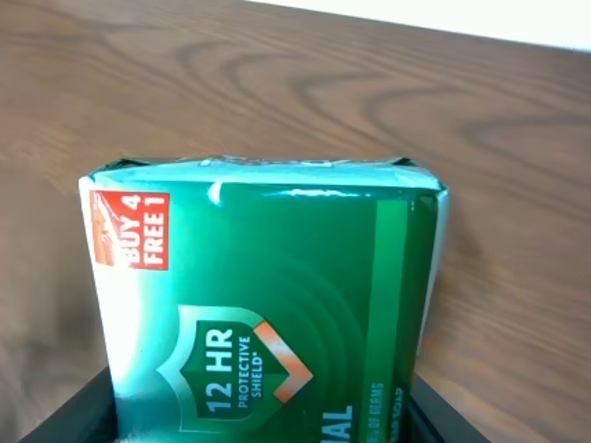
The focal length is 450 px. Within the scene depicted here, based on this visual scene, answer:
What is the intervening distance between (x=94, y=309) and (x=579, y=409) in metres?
0.51

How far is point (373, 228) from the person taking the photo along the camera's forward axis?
6.3 centimetres

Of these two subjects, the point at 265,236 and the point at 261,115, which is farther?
the point at 261,115

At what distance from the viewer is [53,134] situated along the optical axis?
67.1 cm

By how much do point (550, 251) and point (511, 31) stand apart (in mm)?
223

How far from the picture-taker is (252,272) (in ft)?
0.21

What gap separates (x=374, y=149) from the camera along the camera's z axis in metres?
0.48

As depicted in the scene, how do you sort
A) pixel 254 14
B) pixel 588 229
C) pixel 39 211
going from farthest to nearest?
pixel 39 211, pixel 254 14, pixel 588 229

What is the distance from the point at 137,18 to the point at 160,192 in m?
0.73

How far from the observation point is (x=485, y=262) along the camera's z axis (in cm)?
41.4

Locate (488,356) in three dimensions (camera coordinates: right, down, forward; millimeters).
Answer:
(163, 115, 392)

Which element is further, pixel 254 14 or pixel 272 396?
pixel 254 14

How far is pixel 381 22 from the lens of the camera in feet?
1.71

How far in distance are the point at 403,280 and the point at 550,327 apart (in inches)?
15.00

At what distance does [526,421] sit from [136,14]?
28.30 inches

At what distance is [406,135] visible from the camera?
18.66 inches

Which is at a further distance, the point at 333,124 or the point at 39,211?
the point at 39,211

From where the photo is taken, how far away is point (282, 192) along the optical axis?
0.204ft

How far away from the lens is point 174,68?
617 millimetres

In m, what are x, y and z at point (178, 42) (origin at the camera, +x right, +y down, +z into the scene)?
(-0.167, -0.256, 0.630)

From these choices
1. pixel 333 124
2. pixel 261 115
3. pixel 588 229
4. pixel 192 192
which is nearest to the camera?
pixel 192 192

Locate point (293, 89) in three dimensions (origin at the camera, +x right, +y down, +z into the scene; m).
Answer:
(-0.004, -0.158, 0.538)

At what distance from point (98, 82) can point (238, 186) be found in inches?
27.76
